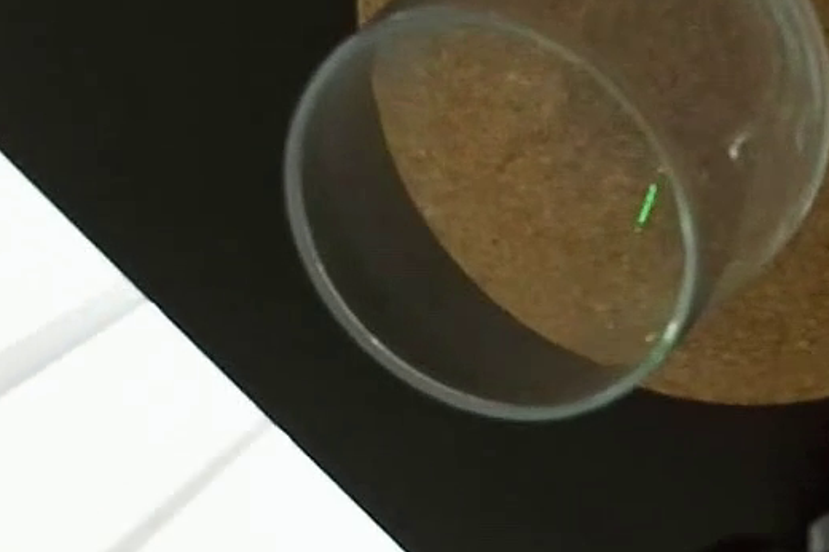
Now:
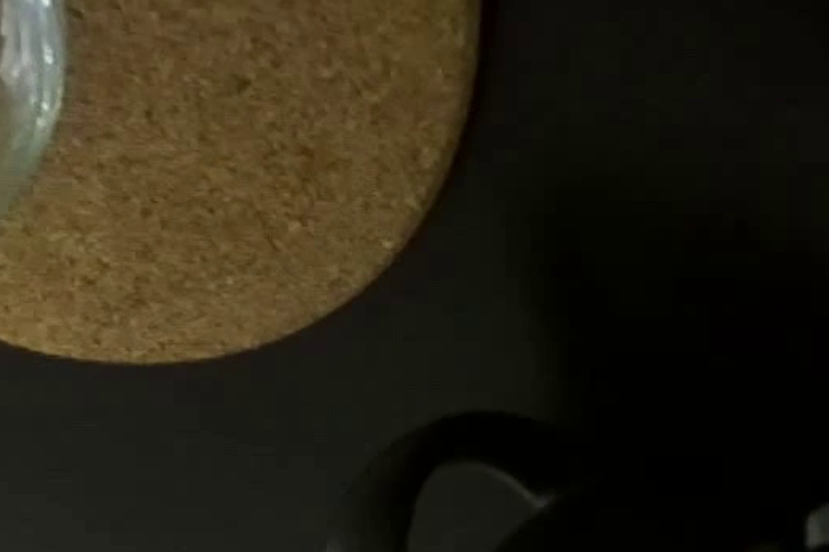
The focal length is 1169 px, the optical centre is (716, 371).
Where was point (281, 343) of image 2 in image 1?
[716, 401]
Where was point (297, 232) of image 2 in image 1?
[800, 347]
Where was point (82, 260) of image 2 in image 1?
[622, 296]
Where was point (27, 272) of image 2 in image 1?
[574, 286]
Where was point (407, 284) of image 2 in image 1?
out of view
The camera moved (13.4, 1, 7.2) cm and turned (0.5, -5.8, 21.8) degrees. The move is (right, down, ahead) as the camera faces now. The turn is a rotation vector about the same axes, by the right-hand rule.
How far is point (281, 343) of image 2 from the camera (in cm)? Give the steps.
In image 1: (716, 401)
Lens distortion: small
Without the rotation = (716, 401) rotated by (-0.5, 5.8, -21.8) degrees = (845, 387)
Parallax in x = 845 − 281 = 564 px
Pixels from centre = 845 − 716 = 129 px
Depth = (focal length × move right − pixels from centre × move ahead) ÷ parallax = (1169 × 13.4 − 129 × 7.2) ÷ 564 = (15664.6 − 928.8) ÷ 564 = 14735.8 ÷ 564 = 26.1 cm
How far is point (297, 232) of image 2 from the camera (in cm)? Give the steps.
In image 1: (800, 347)
Lens distortion: small
Without the rotation = (800, 347) rotated by (-0.5, 5.8, -21.8) degrees = (904, 304)
Parallax in x = 904 − 297 = 607 px
Pixels from centre = 904 − 716 = 188 px
Depth = (focal length × move right − pixels from centre × move ahead) ÷ parallax = (1169 × 13.4 − 188 × 7.2) ÷ 607 = (15664.6 − 1353.6) ÷ 607 = 14311 ÷ 607 = 23.6 cm
